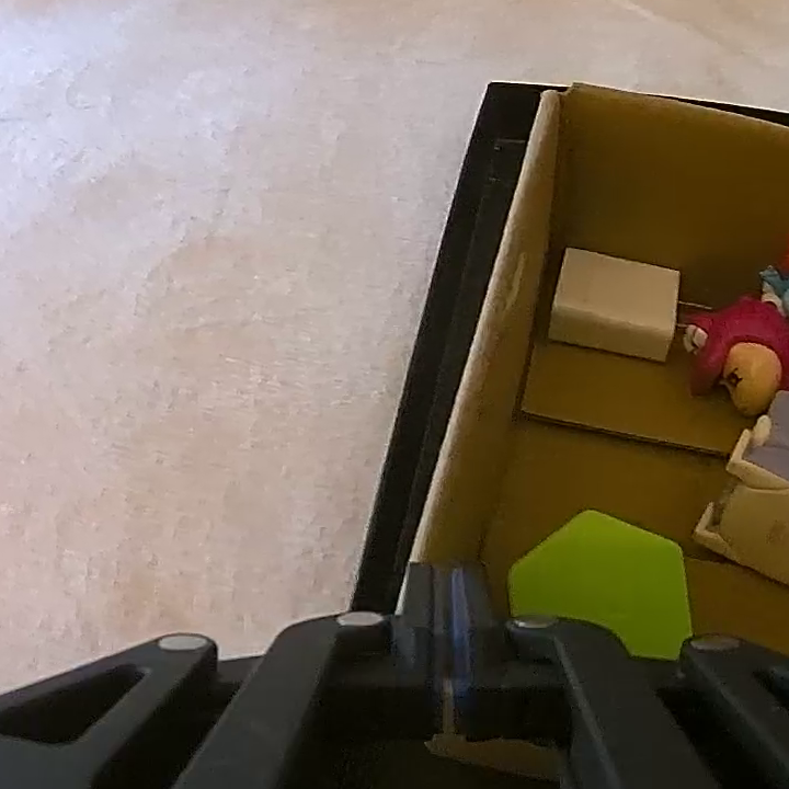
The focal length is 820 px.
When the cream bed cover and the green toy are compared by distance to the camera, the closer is the green toy.
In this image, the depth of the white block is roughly 30.0 cm.
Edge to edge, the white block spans 4.6 cm.
